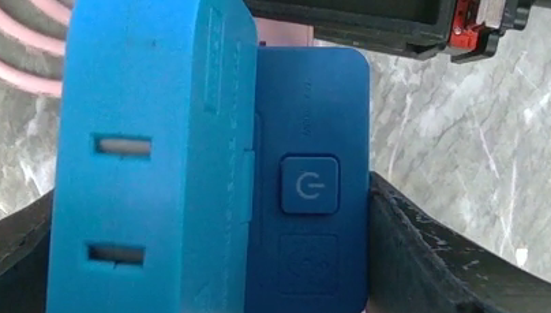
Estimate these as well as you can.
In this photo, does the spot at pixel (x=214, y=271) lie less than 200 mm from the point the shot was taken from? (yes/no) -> yes
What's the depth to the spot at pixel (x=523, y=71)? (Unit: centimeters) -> 33.3 cm
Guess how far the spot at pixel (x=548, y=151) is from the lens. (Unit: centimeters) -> 34.6 cm
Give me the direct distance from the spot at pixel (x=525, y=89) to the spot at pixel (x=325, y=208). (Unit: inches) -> 10.0 in
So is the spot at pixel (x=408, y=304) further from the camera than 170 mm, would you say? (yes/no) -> no
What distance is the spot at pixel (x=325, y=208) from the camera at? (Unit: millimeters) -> 124 mm
